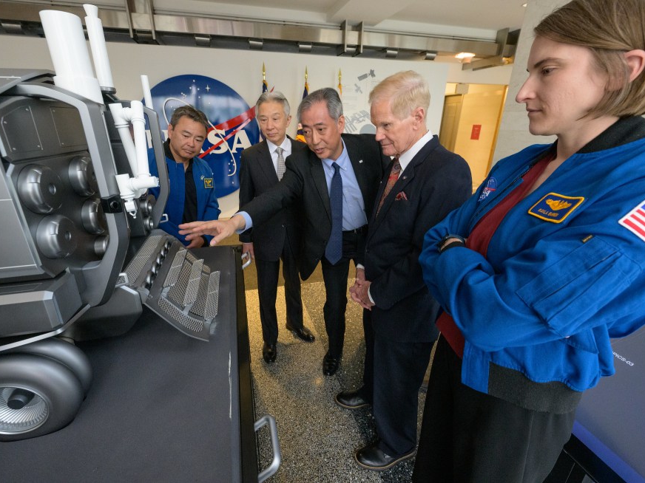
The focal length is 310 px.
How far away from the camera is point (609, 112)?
69 centimetres

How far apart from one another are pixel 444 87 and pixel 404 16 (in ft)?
4.78

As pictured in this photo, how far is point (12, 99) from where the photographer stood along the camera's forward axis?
1.97 feet

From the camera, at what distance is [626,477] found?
0.98 meters

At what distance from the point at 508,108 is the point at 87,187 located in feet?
11.6

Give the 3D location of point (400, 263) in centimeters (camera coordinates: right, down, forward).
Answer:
(32, 9, 130)

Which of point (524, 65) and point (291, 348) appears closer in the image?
point (291, 348)

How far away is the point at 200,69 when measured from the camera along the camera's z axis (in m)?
4.63

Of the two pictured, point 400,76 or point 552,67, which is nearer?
point 552,67

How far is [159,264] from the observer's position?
1006mm

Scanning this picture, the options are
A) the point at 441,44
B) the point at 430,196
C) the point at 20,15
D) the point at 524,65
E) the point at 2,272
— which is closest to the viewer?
the point at 2,272

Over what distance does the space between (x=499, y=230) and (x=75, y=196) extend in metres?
1.12

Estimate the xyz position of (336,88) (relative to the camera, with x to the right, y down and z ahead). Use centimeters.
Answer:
(22, -261, 533)

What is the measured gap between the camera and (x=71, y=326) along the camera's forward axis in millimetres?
821

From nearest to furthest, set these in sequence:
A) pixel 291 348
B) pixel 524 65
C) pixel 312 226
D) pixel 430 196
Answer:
pixel 430 196
pixel 312 226
pixel 291 348
pixel 524 65

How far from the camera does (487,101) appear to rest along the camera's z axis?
26.4 ft

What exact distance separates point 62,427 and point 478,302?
963 millimetres

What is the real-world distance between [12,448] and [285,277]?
1819mm

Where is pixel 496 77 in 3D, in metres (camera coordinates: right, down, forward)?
(4.01, -3.79, 7.38)

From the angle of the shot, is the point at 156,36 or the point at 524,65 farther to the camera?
the point at 156,36

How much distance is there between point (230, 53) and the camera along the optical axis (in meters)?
4.71

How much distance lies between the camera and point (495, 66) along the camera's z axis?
7.14 metres

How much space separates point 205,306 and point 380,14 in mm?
5546
